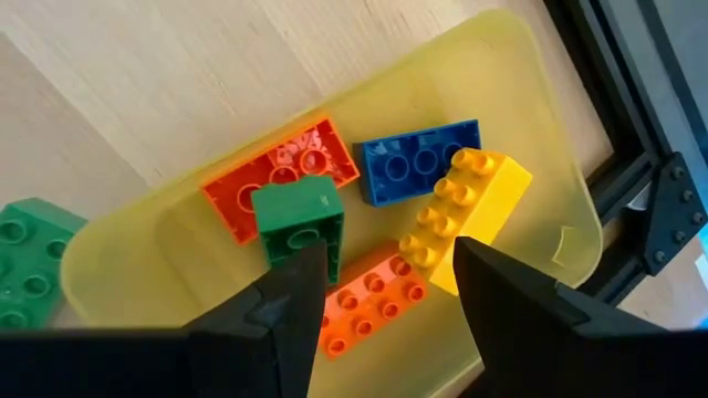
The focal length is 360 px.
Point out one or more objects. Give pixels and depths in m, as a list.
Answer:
- yellow tray (531, 111): 0.161 m

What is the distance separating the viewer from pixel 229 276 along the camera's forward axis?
0.602 feet

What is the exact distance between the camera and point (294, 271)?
0.081m

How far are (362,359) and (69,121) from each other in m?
0.189

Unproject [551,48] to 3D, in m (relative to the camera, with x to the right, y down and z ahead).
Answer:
(0.124, -0.095, 0.222)

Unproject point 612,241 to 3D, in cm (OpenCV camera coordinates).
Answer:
(18.1, 2.9, 24.8)

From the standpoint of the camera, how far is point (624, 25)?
0.223m

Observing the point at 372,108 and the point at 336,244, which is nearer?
the point at 336,244

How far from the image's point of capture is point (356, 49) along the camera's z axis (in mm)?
188

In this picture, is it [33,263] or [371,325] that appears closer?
[33,263]

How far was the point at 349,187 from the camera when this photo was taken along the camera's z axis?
19.3 cm

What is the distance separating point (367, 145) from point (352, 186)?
0.091ft

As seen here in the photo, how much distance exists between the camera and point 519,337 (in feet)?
0.235

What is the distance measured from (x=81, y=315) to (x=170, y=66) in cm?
11.3

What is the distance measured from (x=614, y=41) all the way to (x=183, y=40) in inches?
9.51

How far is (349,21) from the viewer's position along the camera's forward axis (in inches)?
7.30

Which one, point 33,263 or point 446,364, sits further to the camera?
point 446,364

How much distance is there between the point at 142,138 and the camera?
0.541 ft
